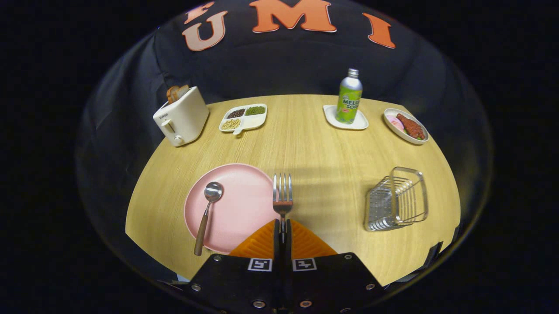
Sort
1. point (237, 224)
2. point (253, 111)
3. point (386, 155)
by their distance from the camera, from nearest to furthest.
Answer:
1. point (237, 224)
2. point (386, 155)
3. point (253, 111)

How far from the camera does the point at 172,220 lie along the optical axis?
232 millimetres

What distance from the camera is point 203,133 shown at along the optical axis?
0.438m

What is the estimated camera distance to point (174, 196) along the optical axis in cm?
27.7

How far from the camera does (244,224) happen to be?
22.6cm

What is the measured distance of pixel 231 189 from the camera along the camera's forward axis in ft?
0.905

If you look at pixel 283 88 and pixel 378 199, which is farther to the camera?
pixel 283 88

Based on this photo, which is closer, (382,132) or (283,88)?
(382,132)

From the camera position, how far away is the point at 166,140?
1.464 ft

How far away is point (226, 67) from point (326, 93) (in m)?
0.529

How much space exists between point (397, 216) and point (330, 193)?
148 mm

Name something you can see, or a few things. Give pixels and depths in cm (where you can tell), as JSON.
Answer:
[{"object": "pink plate", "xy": [244, 204], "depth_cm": 25.3}, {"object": "fork", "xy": [282, 196]}, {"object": "wire cutlery holder", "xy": [396, 198]}, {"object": "small white dish", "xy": [362, 124], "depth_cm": 38.1}, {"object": "table", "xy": [305, 140], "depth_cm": 36.2}, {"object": "toaster", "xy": [181, 117], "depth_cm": 32.3}]

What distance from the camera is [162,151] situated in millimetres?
399

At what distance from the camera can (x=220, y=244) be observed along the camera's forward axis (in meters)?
0.195

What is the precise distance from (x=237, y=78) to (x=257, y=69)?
0.400 feet

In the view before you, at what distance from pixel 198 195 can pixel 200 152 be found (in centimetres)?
17.5

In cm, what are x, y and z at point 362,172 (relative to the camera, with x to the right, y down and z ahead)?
(17.2, 2.4, 27.9)

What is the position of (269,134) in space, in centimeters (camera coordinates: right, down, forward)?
(-3.9, -8.9, 39.0)
